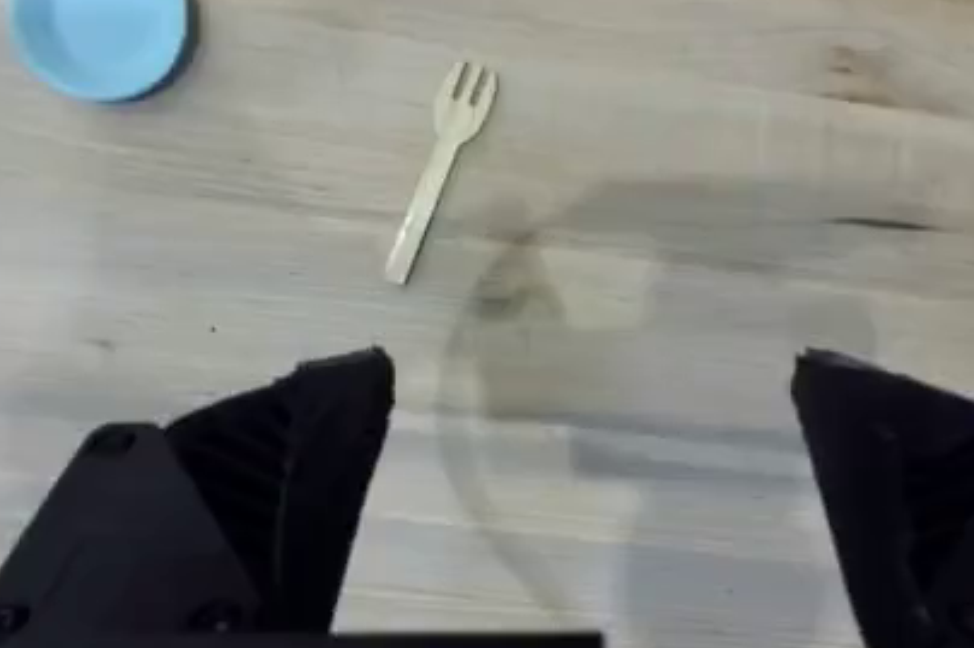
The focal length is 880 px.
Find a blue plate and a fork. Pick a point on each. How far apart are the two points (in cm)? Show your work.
Blue plate: at (100, 15), depth: about 41.2 cm
Fork: at (439, 174), depth: about 42.7 cm
Difference in the image plane: about 17.2 cm
Depth difference = 42.7 - 41.2 = 1.5 cm
Total distance = sqrt(difference in the image plane^2 + depth difference^2) = sqrt(17.2^2 + 1.5^2) = 17.3 cm
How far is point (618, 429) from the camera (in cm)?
44.6
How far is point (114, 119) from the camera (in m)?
0.419
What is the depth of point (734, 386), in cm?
44.8
